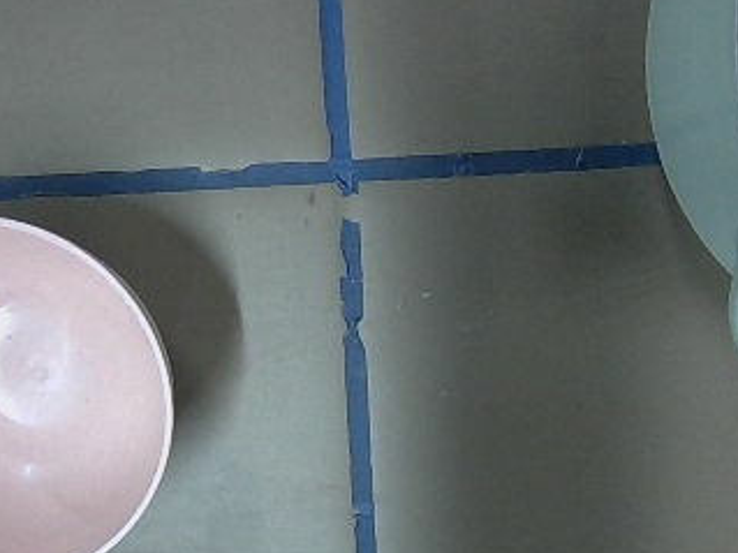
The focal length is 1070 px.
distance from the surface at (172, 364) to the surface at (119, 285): 3.3 in
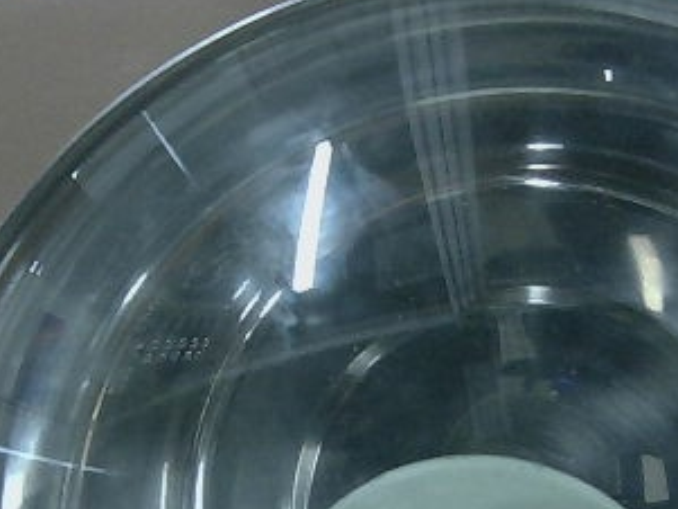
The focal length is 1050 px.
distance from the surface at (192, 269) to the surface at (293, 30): 2.2 in
